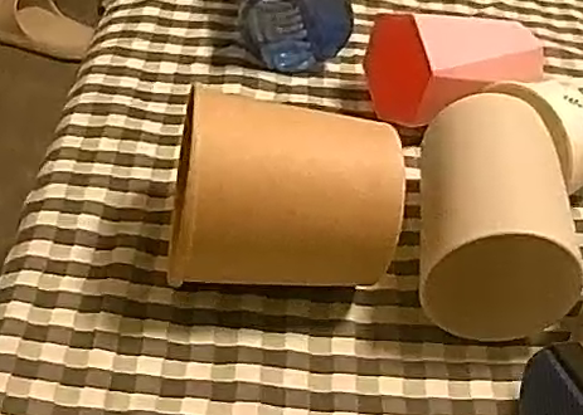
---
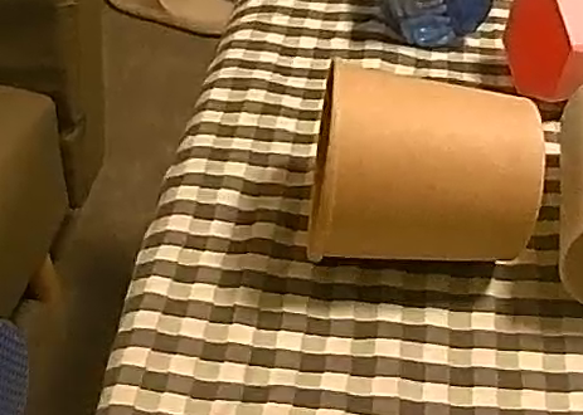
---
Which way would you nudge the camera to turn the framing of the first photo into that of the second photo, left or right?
left
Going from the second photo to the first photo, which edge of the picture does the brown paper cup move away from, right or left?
right
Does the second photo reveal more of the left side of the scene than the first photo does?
yes
